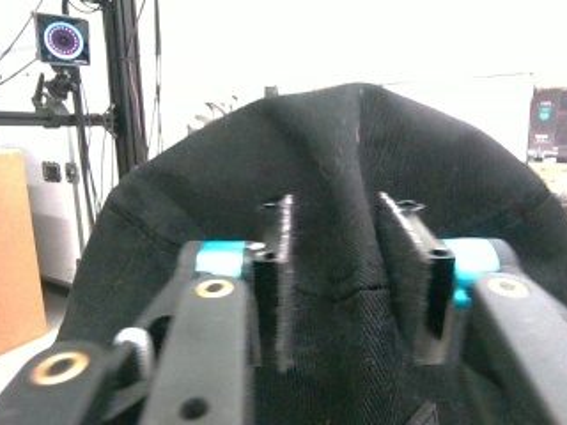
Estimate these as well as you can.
Question: Give me the depth of point 69,103.
A: 1.14 m
B: 0.57 m
C: 0.28 m
D: 0.14 m
Answer: A

Question: In the actual world, point 521,146 is how far from point 539,87?
A: 0.53 m
B: 0.13 m
C: 1.06 m
D: 0.27 m
Answer: D

Question: Point 69,103 is how far from point 71,46?
A: 0.28 m
B: 0.17 m
Answer: B

Question: camera distance: point 71,46 less than point 130,50?
A: Yes
B: No
Answer: A

Question: Which of point 548,119 and point 45,101 is the camera farther from?
A: point 45,101
B: point 548,119
Answer: B

